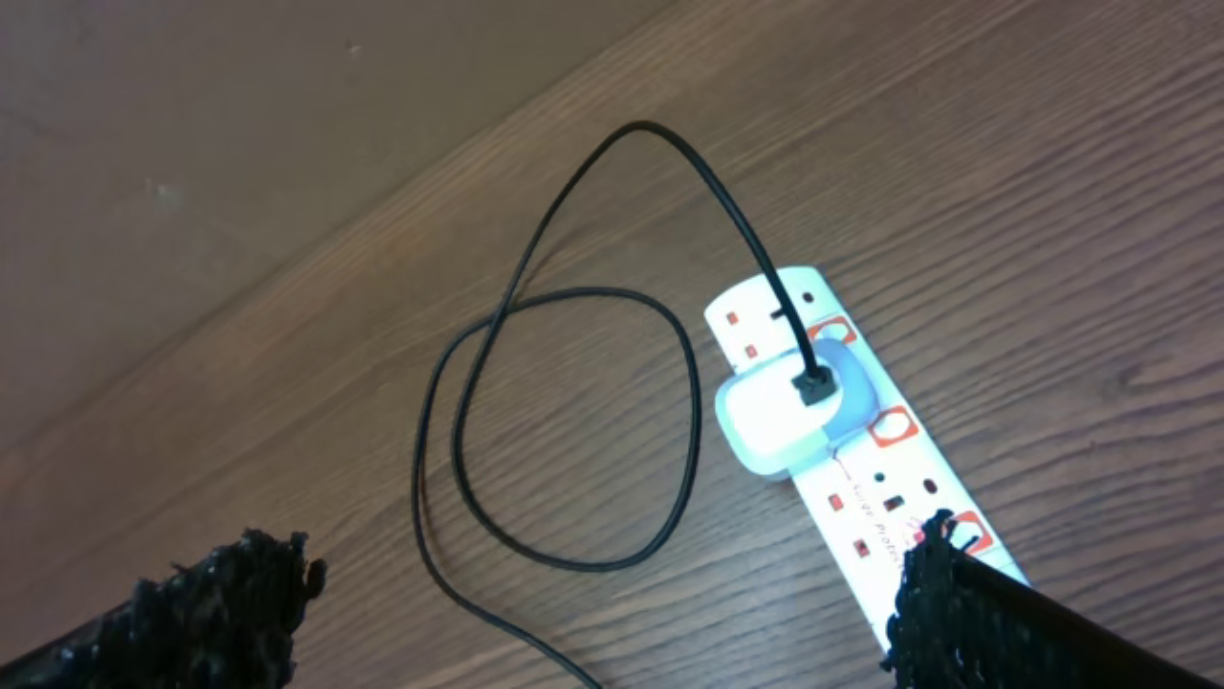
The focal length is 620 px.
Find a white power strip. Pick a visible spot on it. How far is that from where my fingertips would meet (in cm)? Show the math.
Where the fingertips would meet: at (604, 569), depth ≈ 9.5 cm
White power strip: at (873, 475), depth ≈ 28.6 cm
Forward = object depth - fingertip depth = 28.6 - 9.5 = 19.1 cm
Right of the fingertips ≈ 12.4 cm
Down from the fingertips ≈ 2.7 cm
Distance = sqrt(forward^2 + right^2 + down^2) = sqrt(19.1^2 + 12.4^2 + 2.7^2) = 22.9 cm
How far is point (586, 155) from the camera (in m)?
0.46
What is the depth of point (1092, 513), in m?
0.27
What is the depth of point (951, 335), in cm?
31.7
